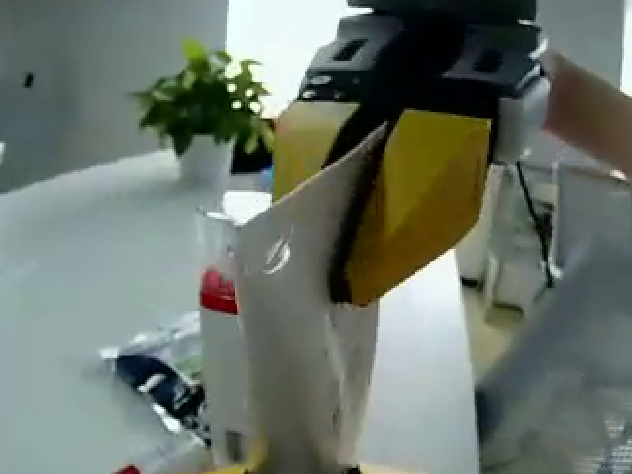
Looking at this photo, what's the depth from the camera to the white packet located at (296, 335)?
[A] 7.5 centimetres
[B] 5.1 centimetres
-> A
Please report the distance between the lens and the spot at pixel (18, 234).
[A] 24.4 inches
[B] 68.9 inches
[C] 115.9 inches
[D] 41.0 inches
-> A
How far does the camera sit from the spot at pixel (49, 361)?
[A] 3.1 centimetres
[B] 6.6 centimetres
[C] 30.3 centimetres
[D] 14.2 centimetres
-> C
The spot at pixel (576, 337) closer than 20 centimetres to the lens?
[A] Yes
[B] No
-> B
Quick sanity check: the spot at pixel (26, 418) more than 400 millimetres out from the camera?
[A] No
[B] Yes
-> A
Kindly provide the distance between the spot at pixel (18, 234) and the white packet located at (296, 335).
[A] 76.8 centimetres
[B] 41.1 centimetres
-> A
